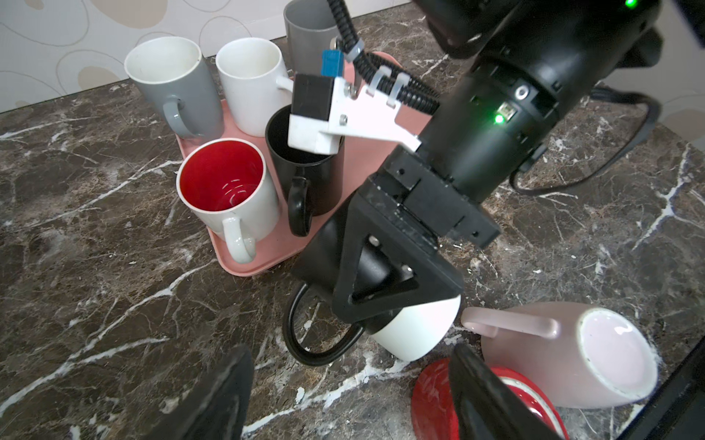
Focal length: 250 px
If a pointer landed on the handle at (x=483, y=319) when it was meant for the white mug at (x=258, y=86), which direction would correct it, right or left?
a) left
b) right
a
A graduated filter darkens the photo progressively toward its top edge. Which of the black mug at (x=309, y=173) or the white mug at (x=258, y=86) gets darkened more?
a) the white mug
b) the black mug
a
Sweeping your eyes across this photo in one direction, from which side, left or right, should you start so that the white mug at (x=258, y=86) is seen before the handle?
a) right
b) left
b
If the dark grey mug at (x=165, y=65) were pushed farther away from the gripper in the camera view, which side of the gripper would it end up on, left or right?
a) right
b) left
b
With image x growing to the right, if the target is the dark grey mug at (x=165, y=65) and the gripper is at the black mug at (x=309, y=173), is the error (target x minus gripper x) negative or positive?
a) negative
b) positive
a
